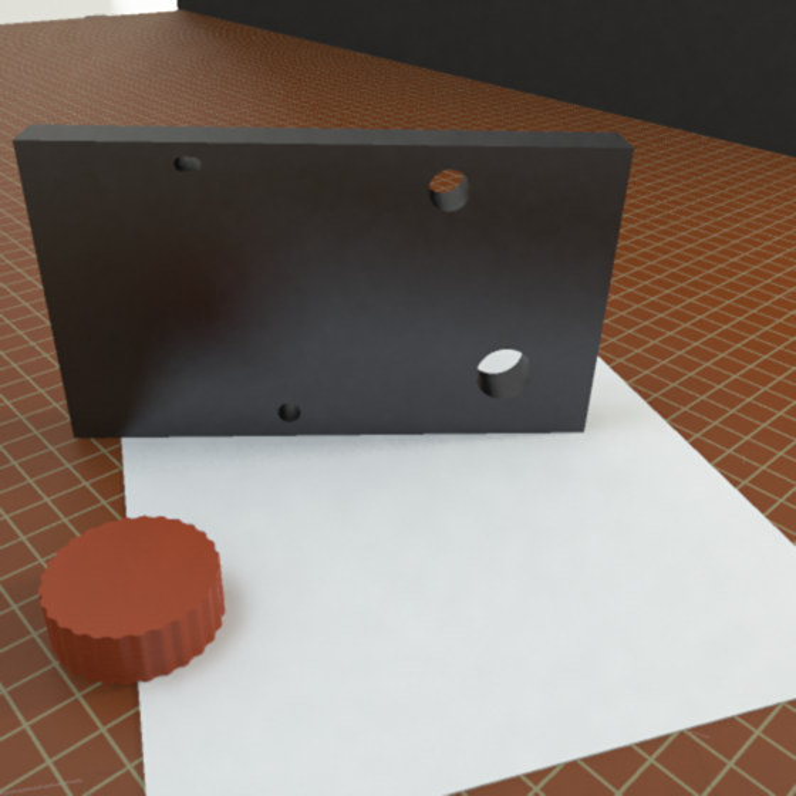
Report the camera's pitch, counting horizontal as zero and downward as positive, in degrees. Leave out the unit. 32
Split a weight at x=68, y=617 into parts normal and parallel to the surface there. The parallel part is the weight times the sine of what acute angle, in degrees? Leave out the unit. 0
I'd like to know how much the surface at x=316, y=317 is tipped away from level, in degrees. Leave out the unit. 90
